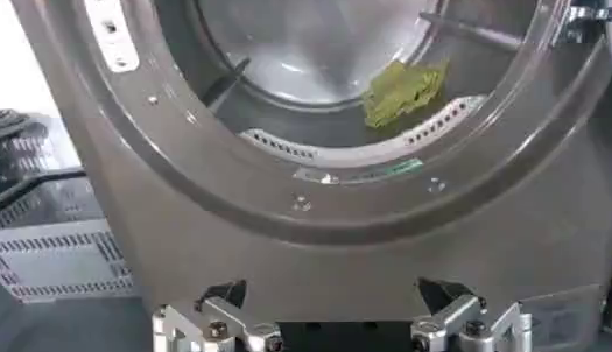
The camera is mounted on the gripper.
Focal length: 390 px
Going straight from the surface at (x=1, y=40) to the surface at (x=26, y=84) covers 1.0 centimeters.
The scene depth at the surface at (x=380, y=184) is 3.9 centimeters.
The camera is separated from the surface at (x=345, y=69) by 8.4 centimeters.
The surface at (x=26, y=84) lies at roughly 9.2 centimeters from the camera.
